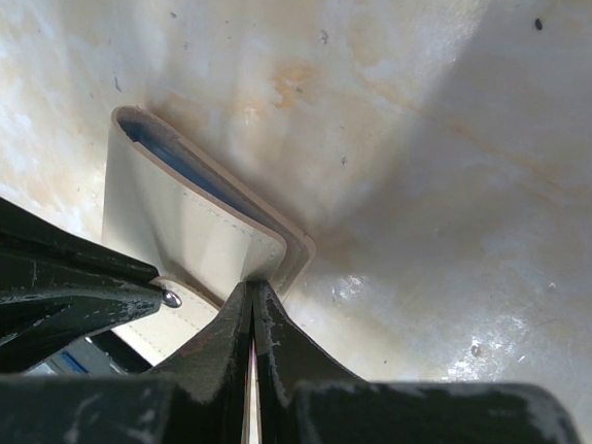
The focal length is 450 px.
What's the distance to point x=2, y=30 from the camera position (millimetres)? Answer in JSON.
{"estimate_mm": 173}

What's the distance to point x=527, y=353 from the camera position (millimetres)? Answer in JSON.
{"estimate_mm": 116}

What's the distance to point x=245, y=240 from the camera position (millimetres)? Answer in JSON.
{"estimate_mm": 135}

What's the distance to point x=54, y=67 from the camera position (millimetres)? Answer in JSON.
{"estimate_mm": 167}

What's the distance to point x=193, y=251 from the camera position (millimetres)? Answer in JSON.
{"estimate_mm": 149}

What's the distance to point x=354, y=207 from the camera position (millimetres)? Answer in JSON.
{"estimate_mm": 123}

